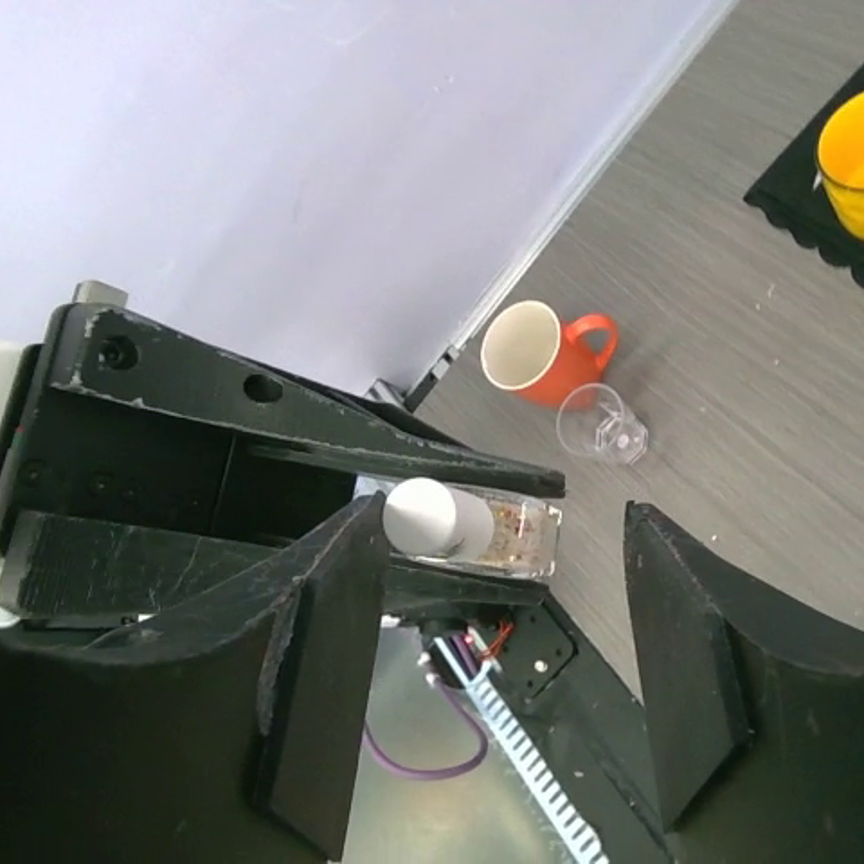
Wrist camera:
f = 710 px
Is the 13 cm opening of the gripper wide enough for the orange mug at x=539, y=359?
=> Yes.
Is the orange mug at x=539, y=359 positioned nearer to the camera than the bottle at x=490, y=531, or farther away from it? Answer with closer or farther.
=> farther
is the orange mug at x=539, y=359 down or up from the bottle at x=490, y=531 in the frame
=> up
